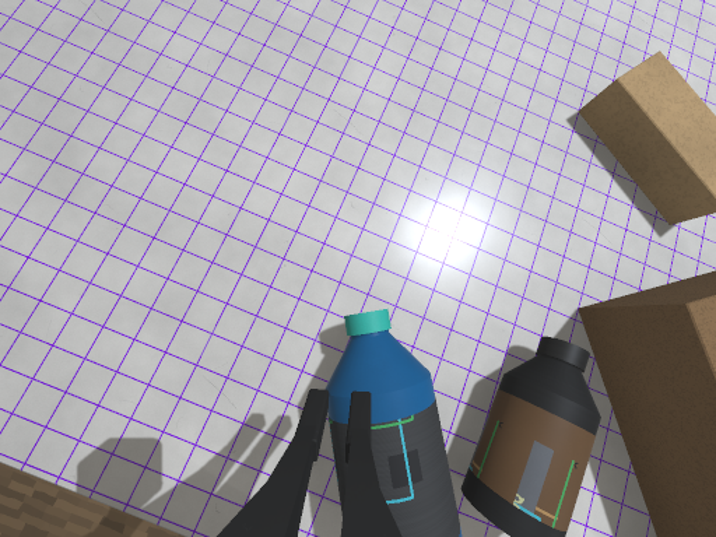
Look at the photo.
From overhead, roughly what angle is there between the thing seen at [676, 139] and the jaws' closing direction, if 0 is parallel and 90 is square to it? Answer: about 53 deg
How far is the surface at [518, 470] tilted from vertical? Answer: about 49 deg
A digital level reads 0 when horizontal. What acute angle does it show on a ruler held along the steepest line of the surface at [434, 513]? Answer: about 25 deg
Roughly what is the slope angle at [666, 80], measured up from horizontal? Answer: about 0 deg
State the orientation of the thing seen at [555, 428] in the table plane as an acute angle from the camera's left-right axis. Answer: about 64 deg
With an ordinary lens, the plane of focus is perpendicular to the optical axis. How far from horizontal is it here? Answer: about 11 deg
